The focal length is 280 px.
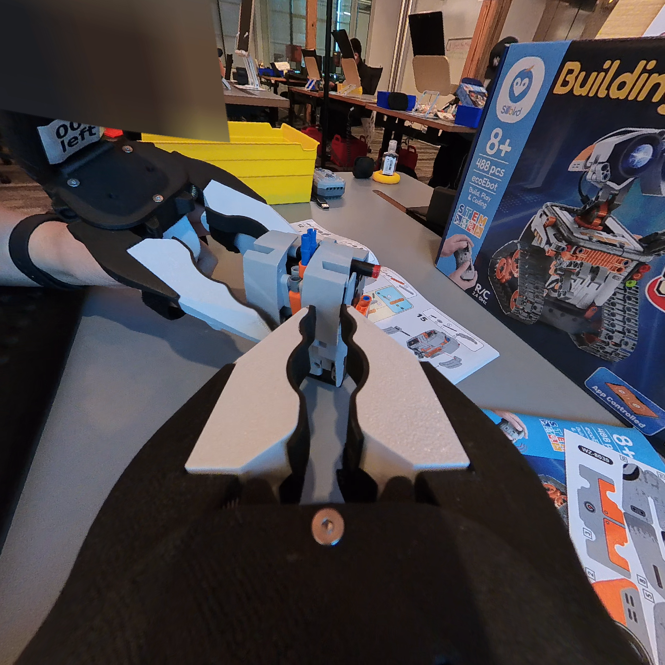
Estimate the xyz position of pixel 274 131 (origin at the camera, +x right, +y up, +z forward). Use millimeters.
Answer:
(-127, 443, 616)

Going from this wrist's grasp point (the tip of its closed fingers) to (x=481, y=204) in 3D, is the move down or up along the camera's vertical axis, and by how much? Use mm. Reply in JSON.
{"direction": "up", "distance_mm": 127}

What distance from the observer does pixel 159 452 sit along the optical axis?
67 millimetres

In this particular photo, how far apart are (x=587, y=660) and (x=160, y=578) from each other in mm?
61

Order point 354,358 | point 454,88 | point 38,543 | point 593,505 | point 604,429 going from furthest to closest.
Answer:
point 454,88
point 604,429
point 593,505
point 38,543
point 354,358

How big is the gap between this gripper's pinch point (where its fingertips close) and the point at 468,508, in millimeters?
112

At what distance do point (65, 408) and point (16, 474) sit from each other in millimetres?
49

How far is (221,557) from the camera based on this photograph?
0.046 meters

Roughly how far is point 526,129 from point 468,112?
215.9cm

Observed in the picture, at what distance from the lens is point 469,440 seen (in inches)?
2.74

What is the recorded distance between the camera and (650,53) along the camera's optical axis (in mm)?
172

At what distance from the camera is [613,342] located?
0.220 meters

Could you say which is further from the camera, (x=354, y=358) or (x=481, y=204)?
(x=481, y=204)

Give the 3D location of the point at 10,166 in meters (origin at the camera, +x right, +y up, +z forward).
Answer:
(-3.049, 1.572, 2.646)

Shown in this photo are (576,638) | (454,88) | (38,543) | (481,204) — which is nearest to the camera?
(576,638)

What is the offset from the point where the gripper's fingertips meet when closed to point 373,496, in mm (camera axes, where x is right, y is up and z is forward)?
(27, -115, 20)

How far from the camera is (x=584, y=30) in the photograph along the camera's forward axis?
4.520m

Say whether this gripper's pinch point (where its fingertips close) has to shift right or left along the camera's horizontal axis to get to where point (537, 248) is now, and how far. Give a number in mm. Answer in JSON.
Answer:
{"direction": "right", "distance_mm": 192}

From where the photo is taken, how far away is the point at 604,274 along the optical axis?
0.216m

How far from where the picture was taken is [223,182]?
19.6 centimetres

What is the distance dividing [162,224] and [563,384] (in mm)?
350

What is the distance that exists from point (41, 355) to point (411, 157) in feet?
12.266

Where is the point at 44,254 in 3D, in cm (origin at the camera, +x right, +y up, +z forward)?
(-22.0, 6.0, 21.3)

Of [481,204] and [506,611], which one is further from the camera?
[481,204]

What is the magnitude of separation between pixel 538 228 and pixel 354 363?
25.9cm

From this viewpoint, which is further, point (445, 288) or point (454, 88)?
point (454, 88)

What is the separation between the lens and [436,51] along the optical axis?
6.125 ft
